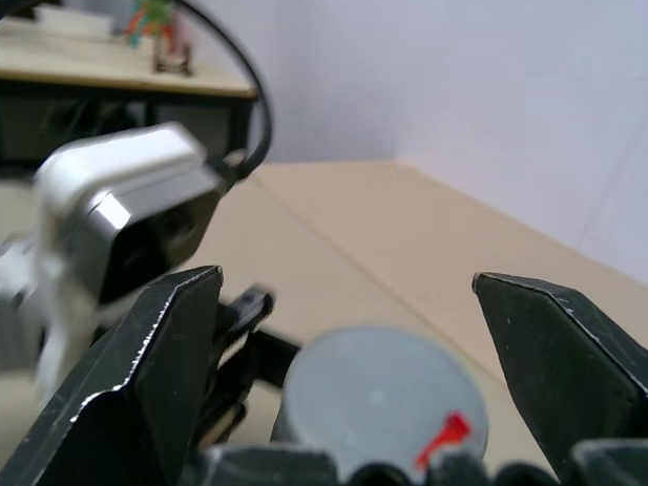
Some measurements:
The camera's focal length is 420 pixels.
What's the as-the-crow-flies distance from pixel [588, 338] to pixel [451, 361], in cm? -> It comes to 6.9 centimeters.
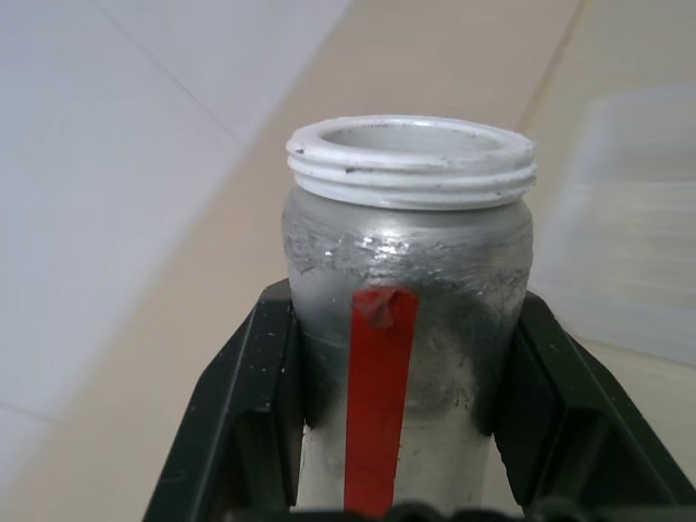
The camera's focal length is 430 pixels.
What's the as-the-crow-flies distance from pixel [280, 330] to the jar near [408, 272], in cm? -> It comes to 2.4 centimeters.
